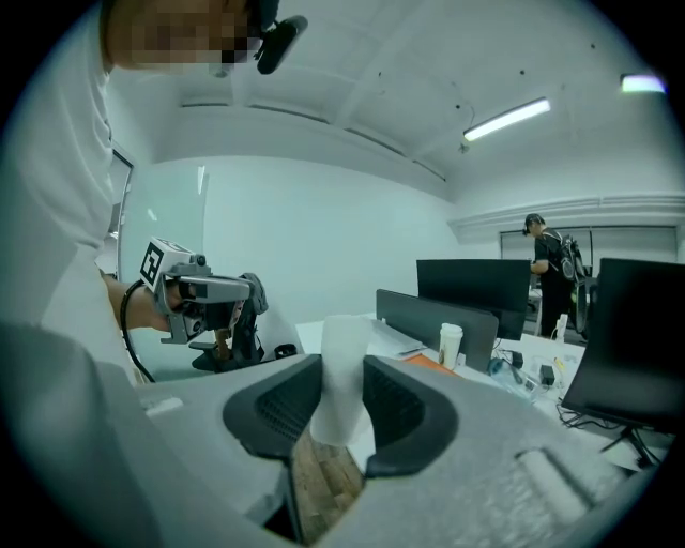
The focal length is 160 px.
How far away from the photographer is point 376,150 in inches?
94.31

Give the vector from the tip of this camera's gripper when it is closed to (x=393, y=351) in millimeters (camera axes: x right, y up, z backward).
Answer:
(241, -324, -610)

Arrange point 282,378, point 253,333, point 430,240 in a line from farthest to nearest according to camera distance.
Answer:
1. point 430,240
2. point 253,333
3. point 282,378

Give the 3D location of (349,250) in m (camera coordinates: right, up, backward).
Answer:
(0.061, 0.285, -2.050)

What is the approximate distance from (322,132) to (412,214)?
6.469 feet

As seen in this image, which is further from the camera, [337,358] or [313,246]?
[313,246]

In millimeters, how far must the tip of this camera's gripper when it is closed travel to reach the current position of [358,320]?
26

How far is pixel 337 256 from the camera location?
1.980 meters

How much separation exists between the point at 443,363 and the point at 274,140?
275.4 cm

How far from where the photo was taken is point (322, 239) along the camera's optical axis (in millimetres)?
1907

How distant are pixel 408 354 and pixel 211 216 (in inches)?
83.93

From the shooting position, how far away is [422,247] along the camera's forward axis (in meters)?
2.645

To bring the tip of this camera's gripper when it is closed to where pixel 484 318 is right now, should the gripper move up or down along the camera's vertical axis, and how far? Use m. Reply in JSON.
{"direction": "down", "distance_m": 0.124}

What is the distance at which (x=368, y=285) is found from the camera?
2158 millimetres

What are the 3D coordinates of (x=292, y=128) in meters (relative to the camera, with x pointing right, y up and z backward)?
(-0.742, 2.064, -1.797)

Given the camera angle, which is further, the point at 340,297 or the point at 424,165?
the point at 424,165

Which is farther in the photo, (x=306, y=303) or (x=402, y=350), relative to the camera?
(x=306, y=303)

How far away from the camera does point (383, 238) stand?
228.3 centimetres

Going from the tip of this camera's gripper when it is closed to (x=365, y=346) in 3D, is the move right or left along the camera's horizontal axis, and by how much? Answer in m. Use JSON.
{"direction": "right", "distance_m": 0.021}

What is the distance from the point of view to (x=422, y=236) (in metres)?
2.652

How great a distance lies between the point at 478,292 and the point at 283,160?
2.354 m

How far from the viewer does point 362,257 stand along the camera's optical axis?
2122mm

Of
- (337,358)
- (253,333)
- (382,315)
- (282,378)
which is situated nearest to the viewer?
(282,378)

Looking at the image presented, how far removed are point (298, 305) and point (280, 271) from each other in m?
0.434

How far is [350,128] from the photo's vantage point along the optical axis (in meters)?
2.176

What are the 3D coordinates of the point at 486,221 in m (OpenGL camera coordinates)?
(2.791, 1.031, -2.501)

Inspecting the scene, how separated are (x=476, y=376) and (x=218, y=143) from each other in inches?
121.02
